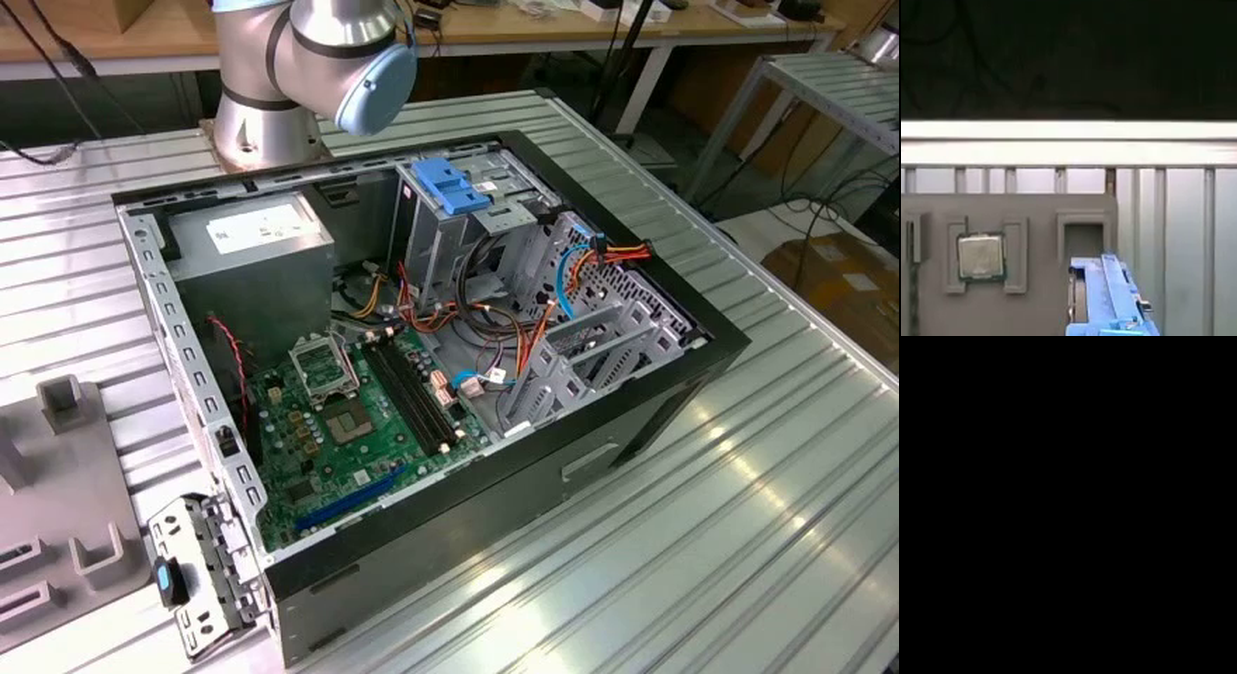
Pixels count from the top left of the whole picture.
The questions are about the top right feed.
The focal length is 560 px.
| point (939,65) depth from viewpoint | 4.2 ft. |
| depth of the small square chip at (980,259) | 1.4 ft. |
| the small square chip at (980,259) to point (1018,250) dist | 0.1 ft. |
